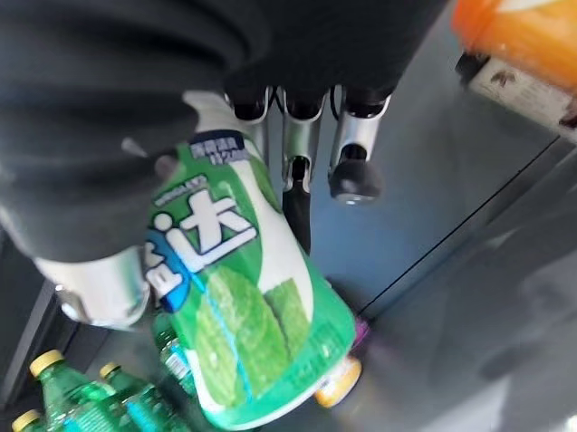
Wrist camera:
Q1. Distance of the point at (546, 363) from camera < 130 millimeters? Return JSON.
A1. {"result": false}

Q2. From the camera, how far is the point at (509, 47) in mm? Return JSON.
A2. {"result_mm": 183}

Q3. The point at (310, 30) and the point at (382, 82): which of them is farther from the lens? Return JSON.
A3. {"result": "point at (382, 82)"}

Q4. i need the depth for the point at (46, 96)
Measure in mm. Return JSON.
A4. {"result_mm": 41}

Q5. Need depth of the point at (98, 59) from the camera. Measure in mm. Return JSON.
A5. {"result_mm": 41}

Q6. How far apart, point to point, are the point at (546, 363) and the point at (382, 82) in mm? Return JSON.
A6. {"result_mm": 197}

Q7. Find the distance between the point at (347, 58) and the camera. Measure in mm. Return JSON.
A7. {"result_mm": 70}

